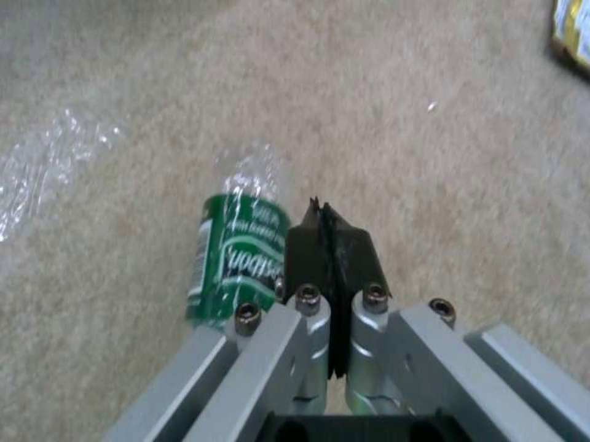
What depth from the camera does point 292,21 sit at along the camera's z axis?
311 mm

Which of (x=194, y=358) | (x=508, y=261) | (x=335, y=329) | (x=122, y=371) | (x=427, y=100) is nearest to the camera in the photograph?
(x=194, y=358)

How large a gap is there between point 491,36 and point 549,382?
1.275ft

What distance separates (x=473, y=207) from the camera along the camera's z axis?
26.7 cm

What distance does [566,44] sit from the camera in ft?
1.149

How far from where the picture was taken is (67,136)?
23.1 centimetres

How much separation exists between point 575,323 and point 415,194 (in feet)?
0.486

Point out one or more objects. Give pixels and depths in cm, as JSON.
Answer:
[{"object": "green label", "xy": [236, 257], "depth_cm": 15.5}]

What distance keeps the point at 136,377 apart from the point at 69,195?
0.113 meters

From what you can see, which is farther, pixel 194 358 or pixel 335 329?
pixel 335 329

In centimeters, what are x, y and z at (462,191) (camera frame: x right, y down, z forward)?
(15.1, -2.1, 27.1)

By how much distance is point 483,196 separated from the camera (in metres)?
0.273

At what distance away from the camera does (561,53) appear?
35.9 centimetres

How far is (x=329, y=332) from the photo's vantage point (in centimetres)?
9.3

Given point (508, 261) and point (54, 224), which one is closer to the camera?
point (54, 224)

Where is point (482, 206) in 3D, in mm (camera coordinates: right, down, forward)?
(168, -11, 269)

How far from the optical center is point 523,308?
241 millimetres

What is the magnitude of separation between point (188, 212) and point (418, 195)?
192 mm
